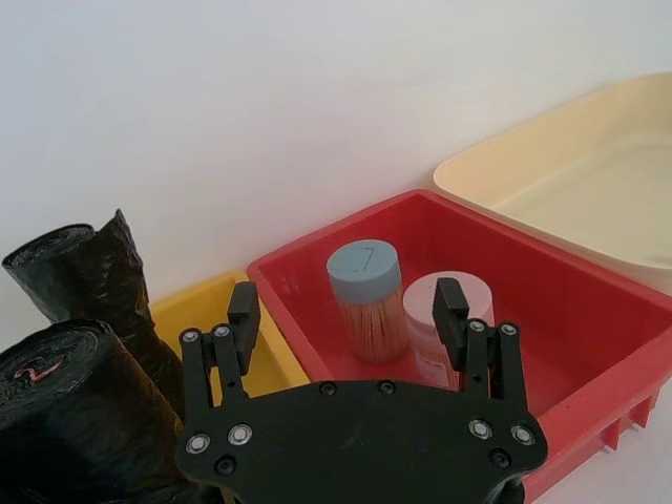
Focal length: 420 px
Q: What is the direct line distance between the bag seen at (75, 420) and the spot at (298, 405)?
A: 0.071 m.
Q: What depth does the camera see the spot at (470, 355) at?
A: 0.138 m.
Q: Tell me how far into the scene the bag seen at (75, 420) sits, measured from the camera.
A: 0.122 m.
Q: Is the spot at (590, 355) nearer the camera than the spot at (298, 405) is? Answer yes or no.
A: No.
